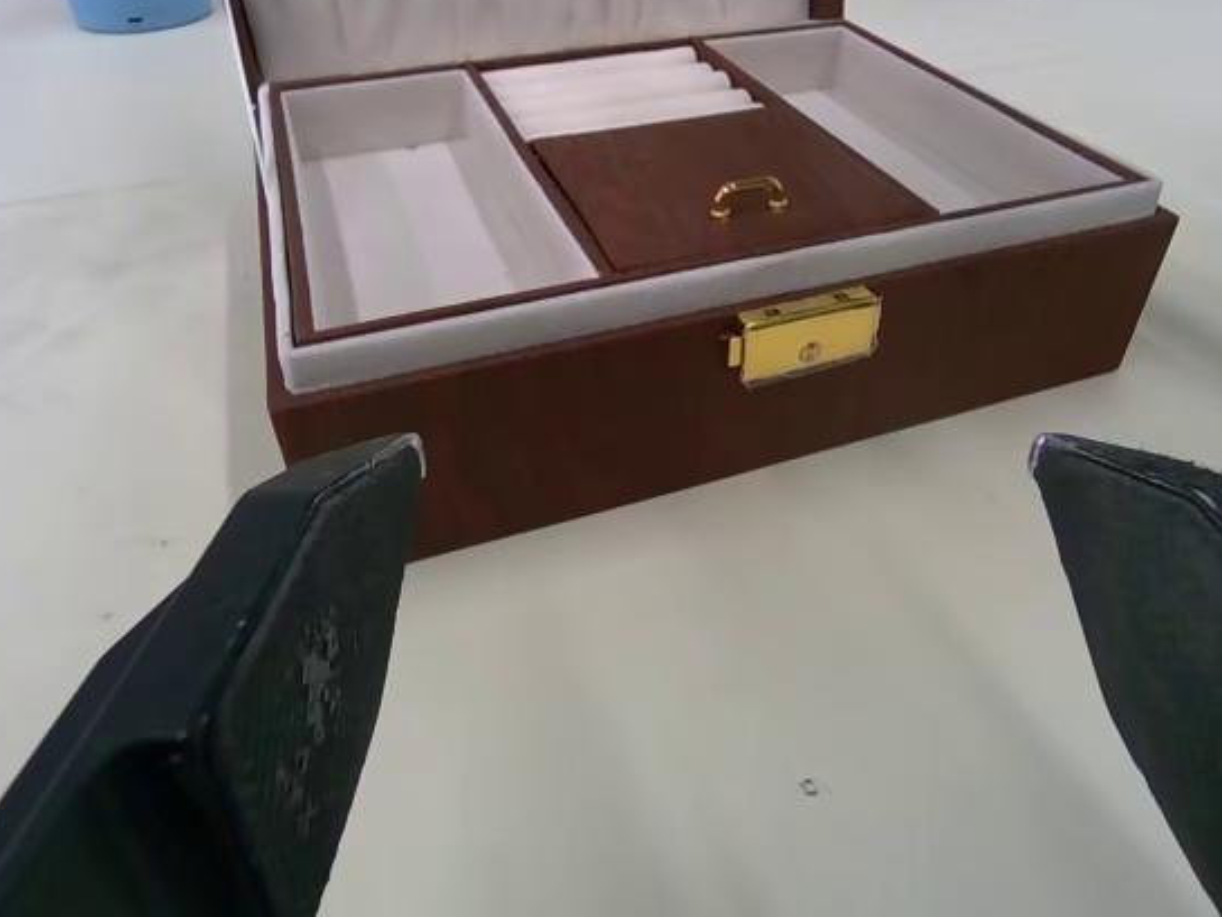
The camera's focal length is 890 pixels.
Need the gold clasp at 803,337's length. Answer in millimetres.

37 millimetres

